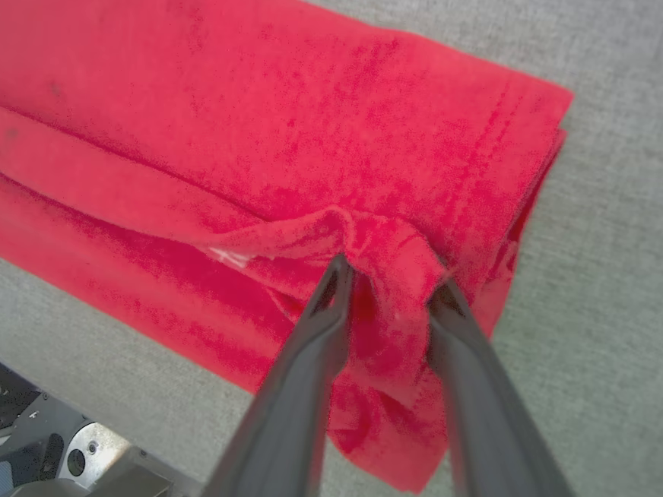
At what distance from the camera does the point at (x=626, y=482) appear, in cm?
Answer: 9.8 cm
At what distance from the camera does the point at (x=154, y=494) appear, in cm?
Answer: 37.1 cm
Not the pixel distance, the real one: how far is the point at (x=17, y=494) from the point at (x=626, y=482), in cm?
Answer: 44.2 cm
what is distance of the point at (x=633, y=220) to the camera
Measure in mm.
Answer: 95 mm
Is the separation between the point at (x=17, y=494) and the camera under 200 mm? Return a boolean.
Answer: False
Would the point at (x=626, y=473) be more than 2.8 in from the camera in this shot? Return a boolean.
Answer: True
